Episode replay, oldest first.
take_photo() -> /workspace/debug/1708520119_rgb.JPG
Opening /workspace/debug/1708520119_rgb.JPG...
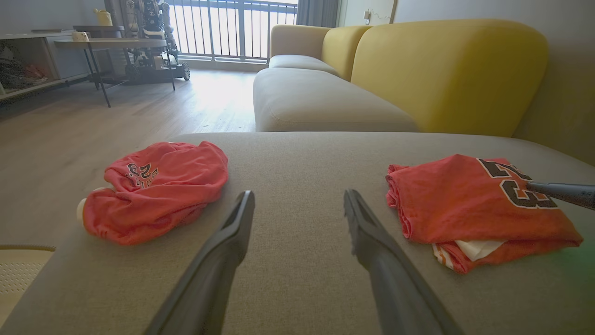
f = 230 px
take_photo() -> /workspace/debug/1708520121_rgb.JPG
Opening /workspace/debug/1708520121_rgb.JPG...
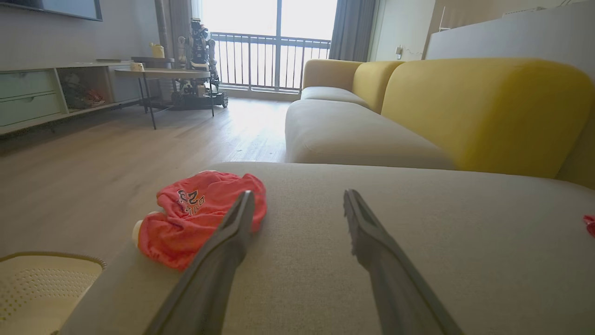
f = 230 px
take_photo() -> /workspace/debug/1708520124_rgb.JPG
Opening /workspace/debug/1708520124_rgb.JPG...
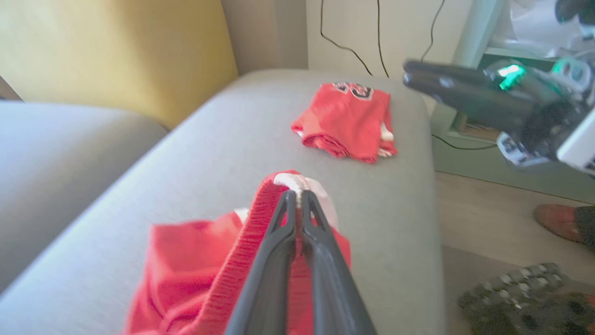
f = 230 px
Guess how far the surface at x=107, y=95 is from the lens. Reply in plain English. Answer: It's roughly 26.5 inches from the lens.
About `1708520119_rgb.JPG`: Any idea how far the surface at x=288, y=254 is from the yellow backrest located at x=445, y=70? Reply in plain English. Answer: ~33.7 inches
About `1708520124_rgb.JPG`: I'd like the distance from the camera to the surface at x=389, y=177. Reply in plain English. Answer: Roughly 14.3 inches from the viewpoint.
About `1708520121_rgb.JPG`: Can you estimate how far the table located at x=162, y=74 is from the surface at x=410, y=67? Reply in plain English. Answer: Roughly 74.2 inches.
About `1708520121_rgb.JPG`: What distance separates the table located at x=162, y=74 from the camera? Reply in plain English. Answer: The depth is 72.9 inches.
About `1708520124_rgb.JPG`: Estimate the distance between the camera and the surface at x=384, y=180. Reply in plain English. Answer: 14.1 inches.
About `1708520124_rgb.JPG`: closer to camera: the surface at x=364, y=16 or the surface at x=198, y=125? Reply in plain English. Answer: That's the surface at x=198, y=125.
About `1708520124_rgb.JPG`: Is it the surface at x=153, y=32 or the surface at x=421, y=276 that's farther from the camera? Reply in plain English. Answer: That's the surface at x=153, y=32.
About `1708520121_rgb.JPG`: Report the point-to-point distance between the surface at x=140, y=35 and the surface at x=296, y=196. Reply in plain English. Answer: Just about 141.8 inches.
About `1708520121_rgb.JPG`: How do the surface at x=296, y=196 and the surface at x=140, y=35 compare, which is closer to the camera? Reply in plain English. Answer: The surface at x=296, y=196 is in front.
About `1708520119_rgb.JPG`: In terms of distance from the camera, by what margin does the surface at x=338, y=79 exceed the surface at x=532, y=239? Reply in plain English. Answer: Roughly 44.4 inches farther from the camera.
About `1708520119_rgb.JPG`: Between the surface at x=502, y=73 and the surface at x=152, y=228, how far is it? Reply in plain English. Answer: approx 38.8 inches
